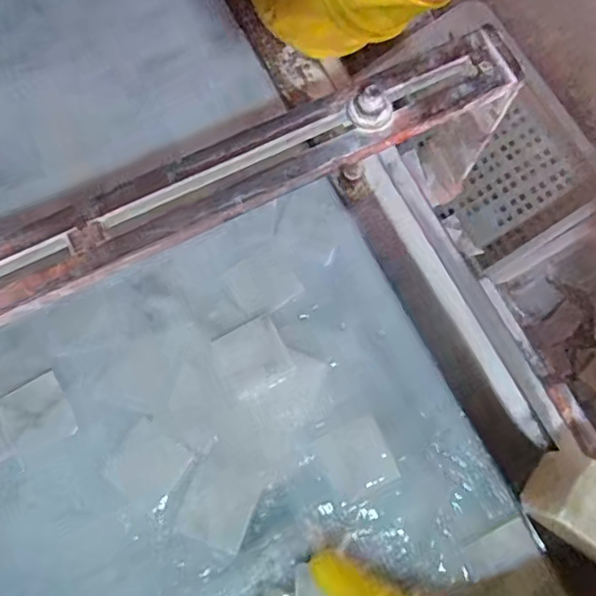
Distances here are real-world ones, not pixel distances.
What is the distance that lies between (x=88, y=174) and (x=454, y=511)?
398mm

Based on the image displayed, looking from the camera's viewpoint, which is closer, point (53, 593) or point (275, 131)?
point (275, 131)

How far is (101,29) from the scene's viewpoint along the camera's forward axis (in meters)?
0.538

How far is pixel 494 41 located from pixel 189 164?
222mm

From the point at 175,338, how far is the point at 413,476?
20.8 centimetres

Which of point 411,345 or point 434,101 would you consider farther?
point 411,345

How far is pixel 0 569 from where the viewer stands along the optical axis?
44.1 centimetres

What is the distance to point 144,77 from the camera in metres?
0.521

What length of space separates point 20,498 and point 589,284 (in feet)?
2.935

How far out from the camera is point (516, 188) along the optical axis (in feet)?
3.562

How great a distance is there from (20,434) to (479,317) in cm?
36.4

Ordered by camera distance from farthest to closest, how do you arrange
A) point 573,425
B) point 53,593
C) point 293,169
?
point 573,425 > point 53,593 > point 293,169

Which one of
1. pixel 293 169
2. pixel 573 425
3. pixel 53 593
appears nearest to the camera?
pixel 293 169

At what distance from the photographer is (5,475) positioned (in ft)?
1.473

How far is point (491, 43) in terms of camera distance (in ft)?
1.260

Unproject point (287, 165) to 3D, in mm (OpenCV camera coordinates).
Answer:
(-7, -87, 377)

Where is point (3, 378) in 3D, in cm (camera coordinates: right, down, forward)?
(-22.3, 5.8, 46.3)

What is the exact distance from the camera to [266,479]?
0.462 meters

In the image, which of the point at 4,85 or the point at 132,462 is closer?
the point at 132,462

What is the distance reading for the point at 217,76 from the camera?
0.521 m

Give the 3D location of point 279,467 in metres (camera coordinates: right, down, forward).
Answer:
(-0.013, 0.123, 0.463)

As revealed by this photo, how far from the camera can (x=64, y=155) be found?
50.5cm

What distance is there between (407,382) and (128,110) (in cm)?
33.2
